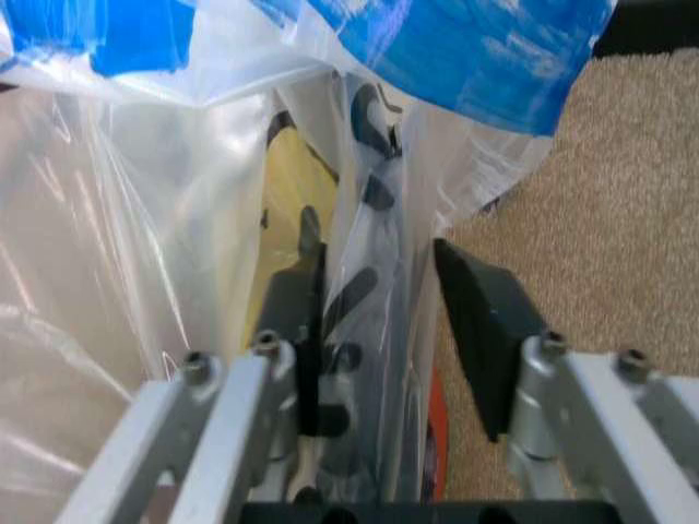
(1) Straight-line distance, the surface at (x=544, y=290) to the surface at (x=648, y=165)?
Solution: I'd say 12.0 centimetres.
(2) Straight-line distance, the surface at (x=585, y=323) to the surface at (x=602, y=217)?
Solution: I'd say 7.5 centimetres.
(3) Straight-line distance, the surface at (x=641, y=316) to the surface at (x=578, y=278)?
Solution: I'd say 4.7 centimetres.
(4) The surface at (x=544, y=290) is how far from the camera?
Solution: It's about 31.1 centimetres away.
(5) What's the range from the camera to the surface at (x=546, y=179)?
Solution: Roughly 33.9 centimetres from the viewpoint.
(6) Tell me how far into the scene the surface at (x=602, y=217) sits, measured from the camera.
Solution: I'd estimate 30.9 centimetres.
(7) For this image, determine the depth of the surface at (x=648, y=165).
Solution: The surface at (x=648, y=165) sits about 30.5 centimetres away.
